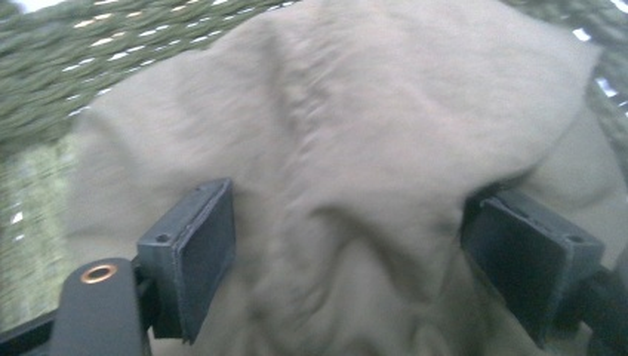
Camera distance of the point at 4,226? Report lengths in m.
Roughly 0.185 m from the viewpoint.

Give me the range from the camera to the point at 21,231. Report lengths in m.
About 0.183 m from the camera.

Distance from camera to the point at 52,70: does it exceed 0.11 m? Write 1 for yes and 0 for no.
1

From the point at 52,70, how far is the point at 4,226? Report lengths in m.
They're about 0.095 m apart.

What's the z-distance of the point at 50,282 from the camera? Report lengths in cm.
17.0 cm from the camera.

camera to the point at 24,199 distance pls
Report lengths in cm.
Estimated at 19.0 cm.

